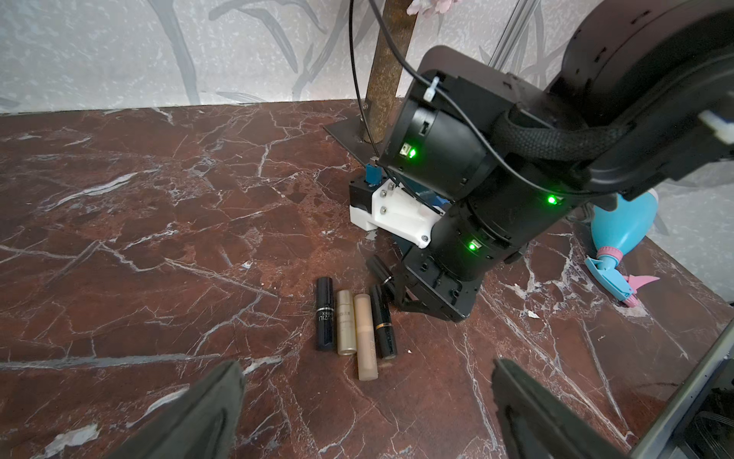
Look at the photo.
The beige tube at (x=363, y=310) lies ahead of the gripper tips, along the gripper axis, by 16 cm.
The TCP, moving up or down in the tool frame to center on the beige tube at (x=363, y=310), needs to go 12 cm down.
